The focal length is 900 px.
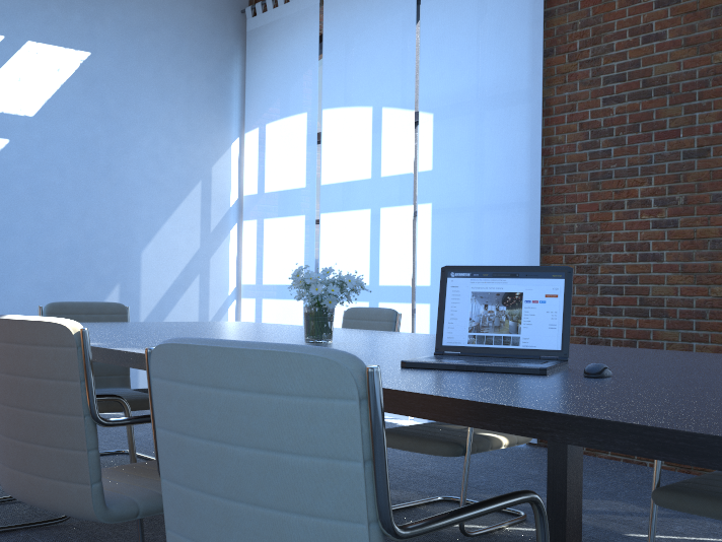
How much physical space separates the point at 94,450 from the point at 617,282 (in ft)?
12.6

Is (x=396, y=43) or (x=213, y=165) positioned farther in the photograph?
(x=213, y=165)

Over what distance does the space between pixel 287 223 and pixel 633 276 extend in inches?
145

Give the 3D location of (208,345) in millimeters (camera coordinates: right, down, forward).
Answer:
(-255, 125, 1509)

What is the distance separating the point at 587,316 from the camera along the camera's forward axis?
5687mm

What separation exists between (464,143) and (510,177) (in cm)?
53

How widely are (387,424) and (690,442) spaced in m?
5.64

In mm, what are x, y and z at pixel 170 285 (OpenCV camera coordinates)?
(-1781, 138, 8478)

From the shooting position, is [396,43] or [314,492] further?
[396,43]

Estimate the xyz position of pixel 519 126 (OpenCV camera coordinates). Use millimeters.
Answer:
(1078, -981, 6082)

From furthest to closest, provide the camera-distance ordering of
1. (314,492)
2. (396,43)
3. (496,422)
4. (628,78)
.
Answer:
1. (396,43)
2. (628,78)
3. (496,422)
4. (314,492)

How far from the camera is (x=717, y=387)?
1.98 meters

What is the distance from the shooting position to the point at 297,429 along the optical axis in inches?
55.3

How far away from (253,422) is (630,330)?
437 cm

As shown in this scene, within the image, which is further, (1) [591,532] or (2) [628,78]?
(2) [628,78]

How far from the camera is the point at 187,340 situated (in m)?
1.57

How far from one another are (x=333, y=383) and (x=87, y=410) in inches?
52.5

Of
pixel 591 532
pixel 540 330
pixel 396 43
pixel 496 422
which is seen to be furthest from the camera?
pixel 396 43

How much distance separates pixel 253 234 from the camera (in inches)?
343

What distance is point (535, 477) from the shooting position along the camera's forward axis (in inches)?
195

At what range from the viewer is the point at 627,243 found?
5470 millimetres

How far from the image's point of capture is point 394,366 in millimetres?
2395

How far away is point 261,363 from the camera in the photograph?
143 cm
